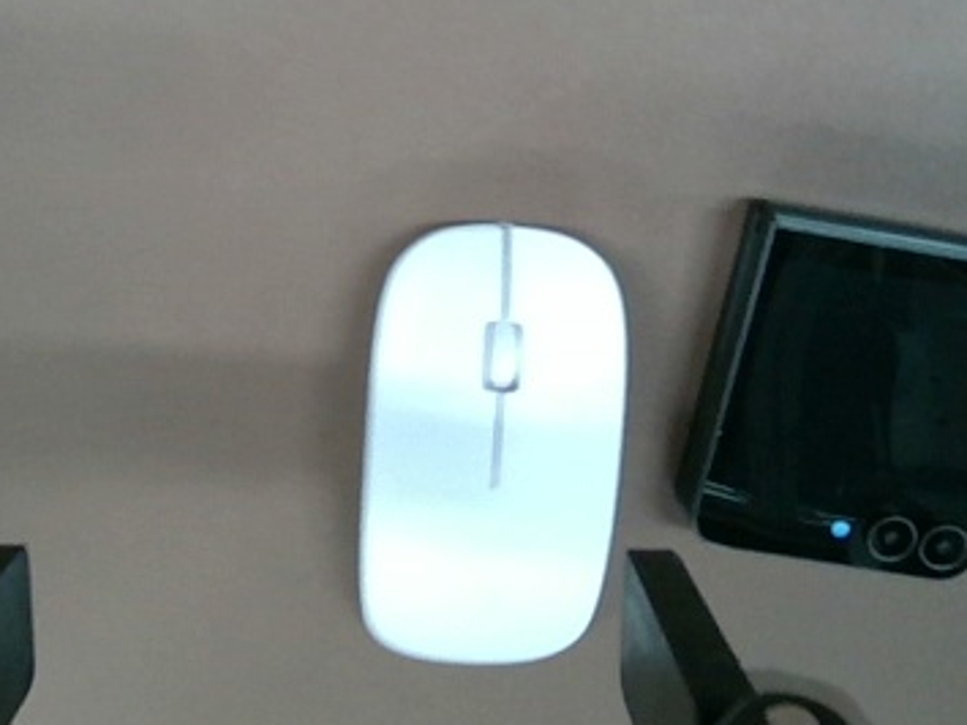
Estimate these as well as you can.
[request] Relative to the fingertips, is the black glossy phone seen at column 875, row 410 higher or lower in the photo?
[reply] Higher.
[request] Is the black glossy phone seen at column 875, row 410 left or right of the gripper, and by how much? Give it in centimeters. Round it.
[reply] Right 12 centimeters.
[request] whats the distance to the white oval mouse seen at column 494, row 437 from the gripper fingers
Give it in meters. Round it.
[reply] Around 0.08 meters.
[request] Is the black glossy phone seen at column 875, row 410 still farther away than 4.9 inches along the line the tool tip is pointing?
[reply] No.
